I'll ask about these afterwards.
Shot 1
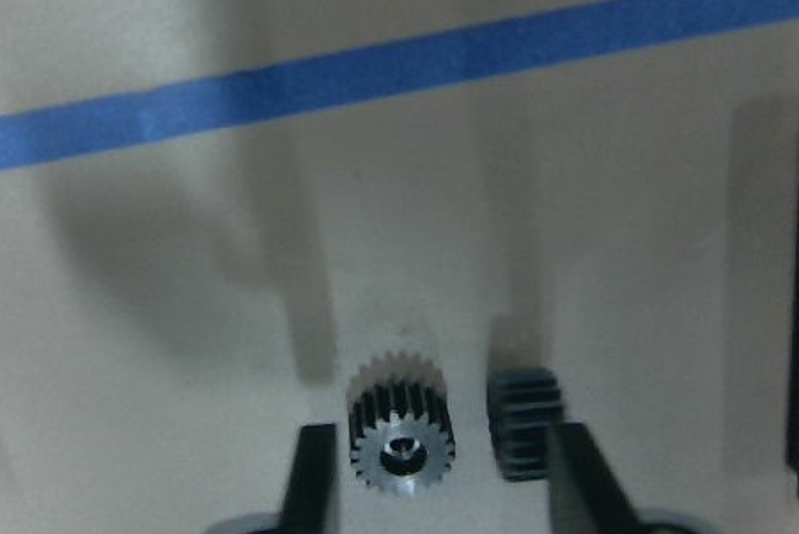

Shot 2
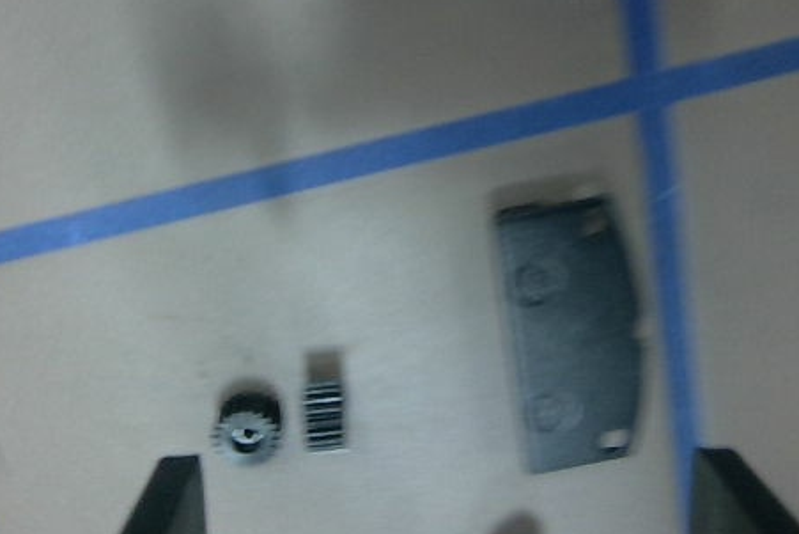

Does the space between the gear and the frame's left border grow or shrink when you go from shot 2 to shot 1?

grow

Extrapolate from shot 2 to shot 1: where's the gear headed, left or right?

right

